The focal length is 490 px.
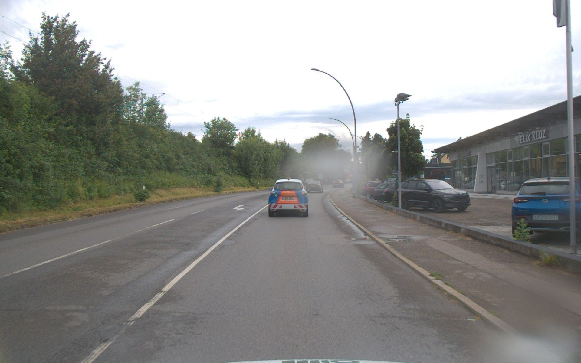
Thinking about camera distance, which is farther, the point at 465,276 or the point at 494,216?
the point at 494,216

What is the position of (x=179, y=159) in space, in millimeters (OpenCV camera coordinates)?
(-10580, -1657, 44775)

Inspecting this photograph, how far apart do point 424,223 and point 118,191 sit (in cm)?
1899

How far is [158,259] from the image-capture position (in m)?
9.14

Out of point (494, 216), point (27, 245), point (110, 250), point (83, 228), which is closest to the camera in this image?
point (110, 250)

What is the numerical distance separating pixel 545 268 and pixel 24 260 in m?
9.23

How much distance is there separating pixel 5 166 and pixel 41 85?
10241mm

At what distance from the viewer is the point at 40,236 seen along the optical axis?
43.5 feet

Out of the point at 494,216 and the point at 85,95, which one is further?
the point at 85,95

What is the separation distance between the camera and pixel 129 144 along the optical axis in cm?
3413

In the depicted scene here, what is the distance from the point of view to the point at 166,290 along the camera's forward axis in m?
6.65

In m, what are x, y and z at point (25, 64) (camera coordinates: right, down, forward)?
(-15.35, -6.19, 27.80)

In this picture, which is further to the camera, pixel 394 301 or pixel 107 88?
pixel 107 88

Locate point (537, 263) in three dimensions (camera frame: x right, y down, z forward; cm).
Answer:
(410, 138, 826)

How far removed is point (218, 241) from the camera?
11862 millimetres

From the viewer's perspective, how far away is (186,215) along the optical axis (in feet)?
66.3

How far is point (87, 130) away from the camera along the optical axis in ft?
91.3

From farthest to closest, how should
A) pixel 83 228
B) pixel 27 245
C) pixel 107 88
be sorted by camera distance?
pixel 107 88, pixel 83 228, pixel 27 245

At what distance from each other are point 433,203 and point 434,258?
15955 mm

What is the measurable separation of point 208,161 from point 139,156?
20164 millimetres

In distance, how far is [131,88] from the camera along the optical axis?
1551 inches

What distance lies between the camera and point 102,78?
2927 cm

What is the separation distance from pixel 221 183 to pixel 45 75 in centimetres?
2366
